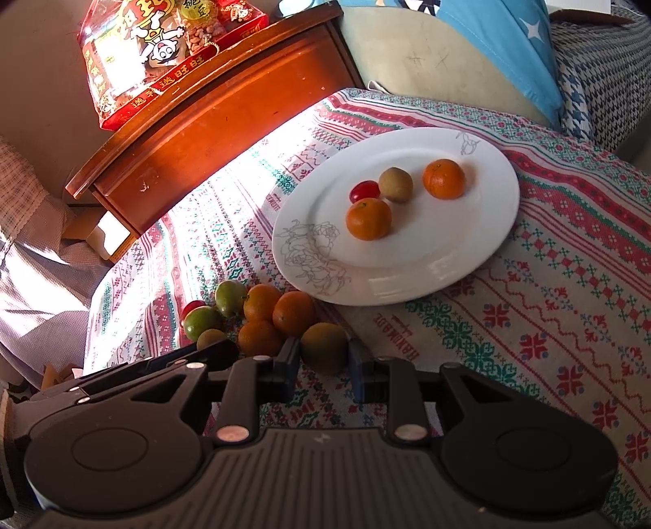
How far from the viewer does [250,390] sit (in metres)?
0.075

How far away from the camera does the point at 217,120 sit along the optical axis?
378mm

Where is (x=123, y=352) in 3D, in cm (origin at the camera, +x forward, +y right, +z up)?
(28.2, -22.4, -8.9)

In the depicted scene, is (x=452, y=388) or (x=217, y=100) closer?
(x=452, y=388)

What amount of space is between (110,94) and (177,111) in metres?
0.261

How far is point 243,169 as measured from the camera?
40.2 cm

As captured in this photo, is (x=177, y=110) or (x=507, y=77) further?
(x=177, y=110)

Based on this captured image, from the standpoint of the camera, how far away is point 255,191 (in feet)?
1.137

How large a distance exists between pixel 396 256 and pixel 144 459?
0.597ft

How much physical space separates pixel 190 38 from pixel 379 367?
0.630 m

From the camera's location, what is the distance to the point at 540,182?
17.7 centimetres

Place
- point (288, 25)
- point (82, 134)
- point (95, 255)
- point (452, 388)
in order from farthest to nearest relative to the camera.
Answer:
point (82, 134) > point (95, 255) > point (288, 25) > point (452, 388)

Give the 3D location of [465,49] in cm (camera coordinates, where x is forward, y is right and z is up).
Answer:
(21.5, 14.4, 22.5)

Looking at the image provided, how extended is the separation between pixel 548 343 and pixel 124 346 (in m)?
0.380

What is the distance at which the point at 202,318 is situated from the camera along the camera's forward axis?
0.219m

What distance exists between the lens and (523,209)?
0.168m

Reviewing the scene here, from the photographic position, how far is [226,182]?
15.71 inches
